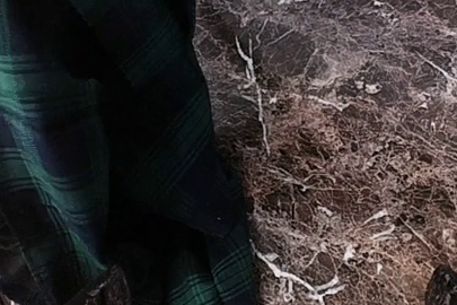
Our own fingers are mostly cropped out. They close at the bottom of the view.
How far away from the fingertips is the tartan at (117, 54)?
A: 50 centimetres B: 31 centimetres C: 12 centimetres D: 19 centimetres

D

